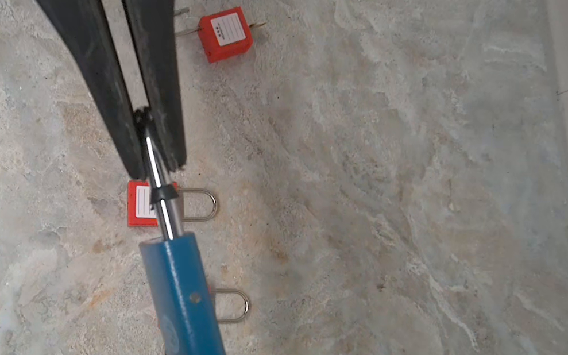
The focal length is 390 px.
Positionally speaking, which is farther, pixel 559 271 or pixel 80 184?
pixel 559 271

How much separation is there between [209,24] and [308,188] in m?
0.190

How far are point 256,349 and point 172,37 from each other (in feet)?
1.121

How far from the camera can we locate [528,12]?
0.643m

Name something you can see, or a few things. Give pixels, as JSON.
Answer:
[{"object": "blue padlock", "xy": [182, 308]}]

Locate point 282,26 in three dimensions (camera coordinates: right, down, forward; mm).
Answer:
(-7, -155, 465)

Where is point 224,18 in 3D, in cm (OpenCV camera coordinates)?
(-6.3, -15.0, 40.8)

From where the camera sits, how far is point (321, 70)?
0.476 metres

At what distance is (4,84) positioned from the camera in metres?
0.311

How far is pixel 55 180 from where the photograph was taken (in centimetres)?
31.5

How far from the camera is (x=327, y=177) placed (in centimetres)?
45.1

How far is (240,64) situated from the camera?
1.411ft

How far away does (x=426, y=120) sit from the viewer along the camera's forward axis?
530 millimetres

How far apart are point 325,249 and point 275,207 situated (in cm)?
6.8

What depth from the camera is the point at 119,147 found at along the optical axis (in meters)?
0.094

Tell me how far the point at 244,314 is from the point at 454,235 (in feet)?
0.887

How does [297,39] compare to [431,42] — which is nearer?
[297,39]

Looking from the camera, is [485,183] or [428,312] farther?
[485,183]
